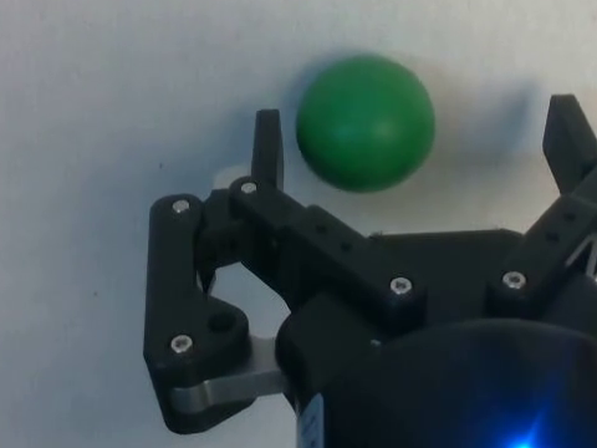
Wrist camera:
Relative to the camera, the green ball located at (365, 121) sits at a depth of 22.2 centimetres.
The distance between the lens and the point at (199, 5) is 24.3 centimetres.
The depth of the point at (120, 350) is 35.6 centimetres.
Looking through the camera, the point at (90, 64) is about 25.9 centimetres away.
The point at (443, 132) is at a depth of 27.0 centimetres.
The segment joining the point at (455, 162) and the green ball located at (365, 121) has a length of 6.8 centimetres.
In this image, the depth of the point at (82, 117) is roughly 27.3 centimetres.
